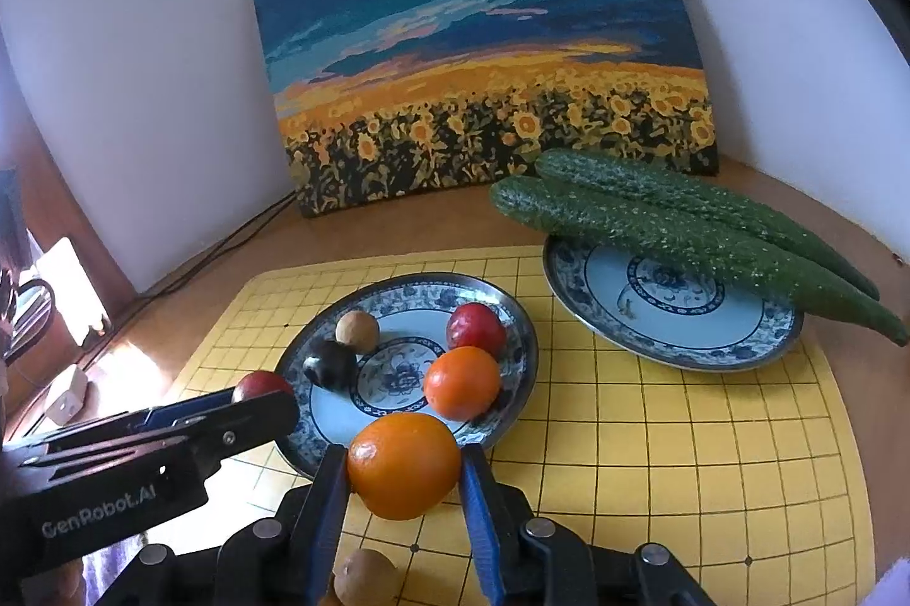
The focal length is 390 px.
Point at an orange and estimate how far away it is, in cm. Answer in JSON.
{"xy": [403, 462], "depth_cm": 10.3}
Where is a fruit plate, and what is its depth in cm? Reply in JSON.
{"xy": [414, 305], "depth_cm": 24.5}
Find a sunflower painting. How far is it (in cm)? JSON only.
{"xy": [424, 61], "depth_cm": 31.6}
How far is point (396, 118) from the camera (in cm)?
35.5
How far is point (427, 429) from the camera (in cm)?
11.0
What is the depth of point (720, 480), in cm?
11.8
